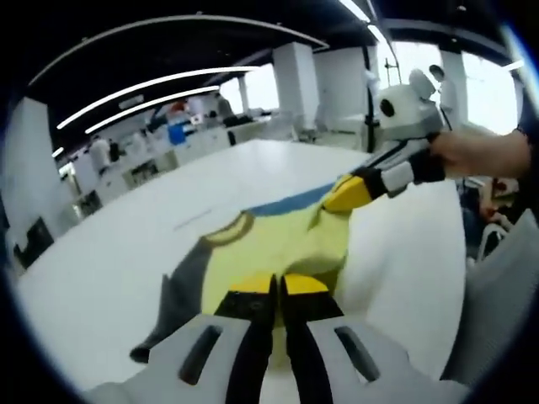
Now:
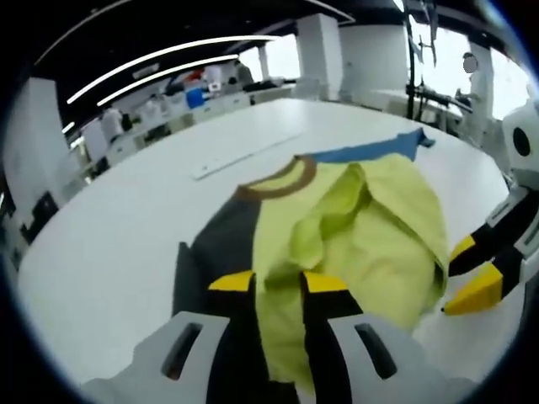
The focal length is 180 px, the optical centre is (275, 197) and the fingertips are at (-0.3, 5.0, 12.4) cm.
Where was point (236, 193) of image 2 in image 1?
[198, 242]
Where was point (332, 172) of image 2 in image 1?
[265, 224]
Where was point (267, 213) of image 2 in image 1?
[216, 258]
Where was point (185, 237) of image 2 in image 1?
[165, 272]
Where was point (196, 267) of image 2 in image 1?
[175, 294]
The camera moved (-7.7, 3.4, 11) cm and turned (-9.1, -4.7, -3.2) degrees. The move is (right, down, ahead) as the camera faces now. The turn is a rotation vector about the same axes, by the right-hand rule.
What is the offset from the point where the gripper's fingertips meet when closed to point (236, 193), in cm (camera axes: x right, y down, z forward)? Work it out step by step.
Same point in image 1: (198, 242)
Lens distortion: too large to triangulate
Depth by eye: about 23.8 cm
Right of the camera: about -5.3 cm
Down from the camera: about -0.6 cm
Offset = (right, down, depth) - fingertips = (-5.3, -0.6, 23.8) - (-0.3, 5.0, 12.4) = (-5.0, -5.6, 11.4) cm
Would closing now pinch that exact spot? no
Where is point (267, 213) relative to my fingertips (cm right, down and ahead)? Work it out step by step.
Same point in image 1: (216, 258)
Lens distortion: too large to triangulate
Depth by eye: about 20.3 cm
Right of the camera = (x - centre x) * depth / focal length = (267 - 275) * 20.3 / 180 = -0.9 cm
Down from the camera = (y - centre y) * depth / focal length = (213 - 197) * 20.3 / 180 = 1.8 cm
Offset = (right, down, depth) - fingertips = (-0.9, 1.8, 20.3) - (-0.3, 5.0, 12.4) = (-0.6, -3.2, 7.9) cm
Would closing now pinch that exact spot? no
